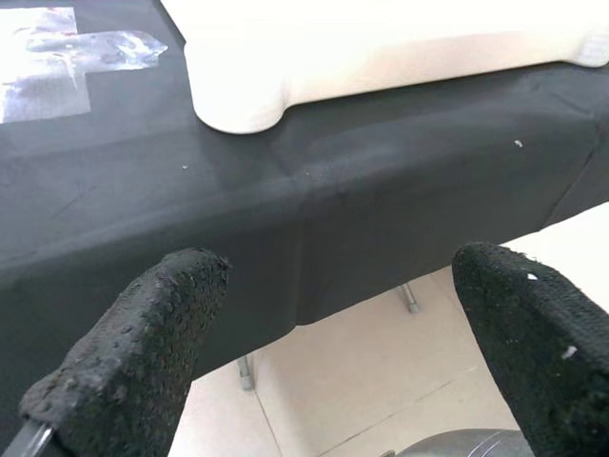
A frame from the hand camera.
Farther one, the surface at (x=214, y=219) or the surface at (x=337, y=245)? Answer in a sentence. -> Of the surface at (x=214, y=219) and the surface at (x=337, y=245), the more remote from the camera is the surface at (x=337, y=245).
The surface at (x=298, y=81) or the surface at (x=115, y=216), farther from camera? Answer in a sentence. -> Of the surface at (x=298, y=81) and the surface at (x=115, y=216), the one farther from the camera is the surface at (x=298, y=81).
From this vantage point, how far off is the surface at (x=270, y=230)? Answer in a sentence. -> The depth of the surface at (x=270, y=230) is 8.4 inches.
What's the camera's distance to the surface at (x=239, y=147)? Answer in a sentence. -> Along the camera's viewing axis, the surface at (x=239, y=147) is 8.7 inches out.
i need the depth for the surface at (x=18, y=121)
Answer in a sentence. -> The distance from the camera to the surface at (x=18, y=121) is 8.3 inches.
